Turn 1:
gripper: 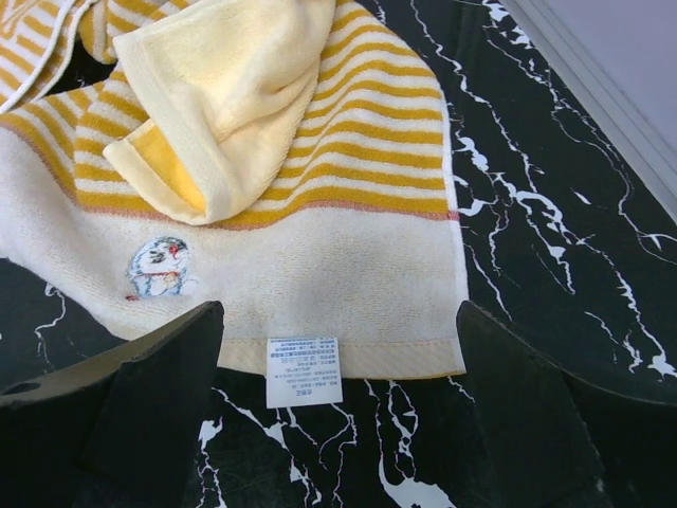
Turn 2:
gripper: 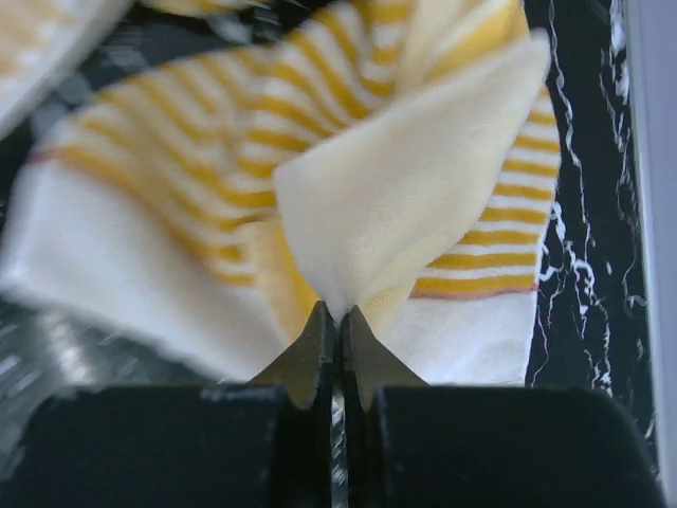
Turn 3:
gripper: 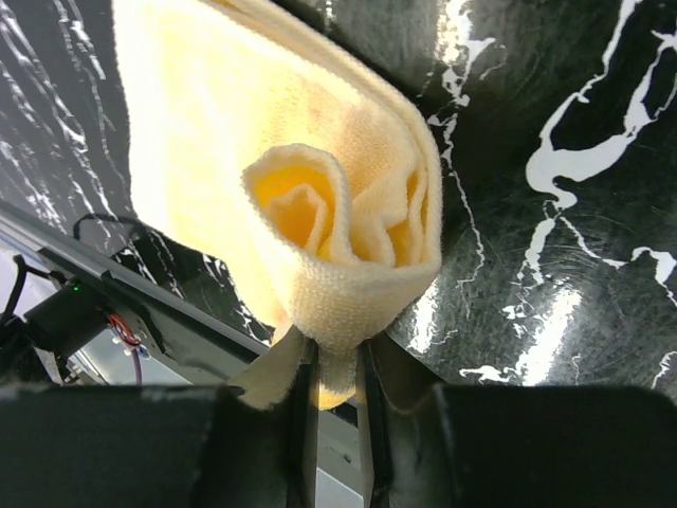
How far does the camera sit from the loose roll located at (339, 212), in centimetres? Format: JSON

{"value_cm": 11.4}

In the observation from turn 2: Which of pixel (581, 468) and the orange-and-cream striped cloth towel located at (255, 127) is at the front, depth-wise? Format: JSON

{"value": "pixel (581, 468)"}

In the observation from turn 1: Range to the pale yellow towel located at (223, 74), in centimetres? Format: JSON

{"value_cm": 25.4}

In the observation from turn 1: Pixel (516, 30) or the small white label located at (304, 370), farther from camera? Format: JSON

{"value": "pixel (516, 30)"}

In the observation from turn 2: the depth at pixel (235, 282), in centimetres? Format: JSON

{"value_cm": 22.5}

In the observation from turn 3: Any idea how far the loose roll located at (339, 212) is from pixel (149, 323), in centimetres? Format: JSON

{"value_cm": 35.8}

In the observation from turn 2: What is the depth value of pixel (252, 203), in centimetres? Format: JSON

{"value_cm": 20.9}

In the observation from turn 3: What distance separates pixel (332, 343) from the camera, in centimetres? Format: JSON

{"value_cm": 11.3}

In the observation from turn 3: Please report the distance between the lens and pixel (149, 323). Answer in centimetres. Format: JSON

{"value_cm": 40.8}

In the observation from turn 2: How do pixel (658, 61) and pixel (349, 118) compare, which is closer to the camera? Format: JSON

{"value": "pixel (349, 118)"}

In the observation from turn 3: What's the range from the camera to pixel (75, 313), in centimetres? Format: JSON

{"value_cm": 42.2}

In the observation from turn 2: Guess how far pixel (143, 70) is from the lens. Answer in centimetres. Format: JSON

{"value_cm": 21.3}

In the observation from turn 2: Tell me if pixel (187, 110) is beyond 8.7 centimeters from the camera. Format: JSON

{"value": true}

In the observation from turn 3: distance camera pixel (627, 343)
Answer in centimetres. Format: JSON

{"value_cm": 13.3}

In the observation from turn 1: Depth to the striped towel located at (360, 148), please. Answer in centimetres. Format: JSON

{"value_cm": 24.2}

